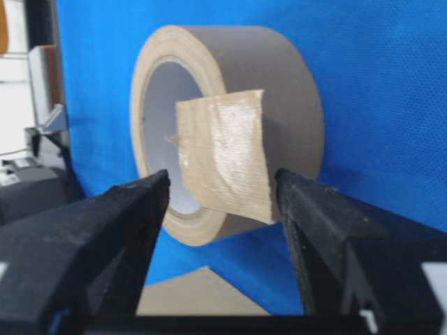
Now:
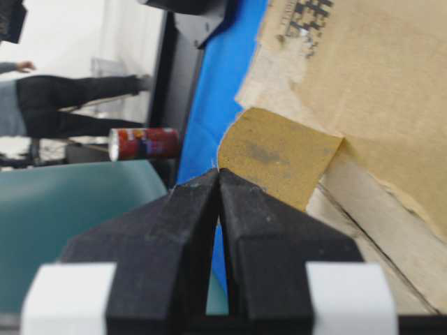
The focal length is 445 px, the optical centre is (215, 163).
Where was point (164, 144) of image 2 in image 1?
out of view
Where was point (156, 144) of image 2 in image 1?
out of view
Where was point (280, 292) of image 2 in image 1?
on the gripper
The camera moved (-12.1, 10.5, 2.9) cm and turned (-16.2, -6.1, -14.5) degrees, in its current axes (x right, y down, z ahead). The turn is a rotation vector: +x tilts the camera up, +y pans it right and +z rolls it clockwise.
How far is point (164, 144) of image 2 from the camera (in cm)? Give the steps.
Match in image 1: out of view, so can't triangulate
Depth ≈ 77.1 cm
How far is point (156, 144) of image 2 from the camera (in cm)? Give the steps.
Match in image 1: out of view, so can't triangulate
Depth ≈ 76.3 cm
